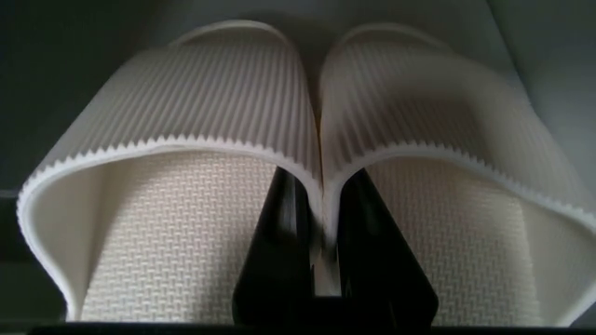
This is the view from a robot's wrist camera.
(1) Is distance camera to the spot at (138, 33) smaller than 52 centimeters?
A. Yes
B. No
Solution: A
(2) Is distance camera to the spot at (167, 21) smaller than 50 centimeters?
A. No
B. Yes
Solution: B
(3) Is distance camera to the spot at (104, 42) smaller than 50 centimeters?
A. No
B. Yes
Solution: B
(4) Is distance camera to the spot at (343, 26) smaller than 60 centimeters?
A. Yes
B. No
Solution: A
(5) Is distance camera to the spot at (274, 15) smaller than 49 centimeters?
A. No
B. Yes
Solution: B
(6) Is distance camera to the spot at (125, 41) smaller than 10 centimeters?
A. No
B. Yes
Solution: A
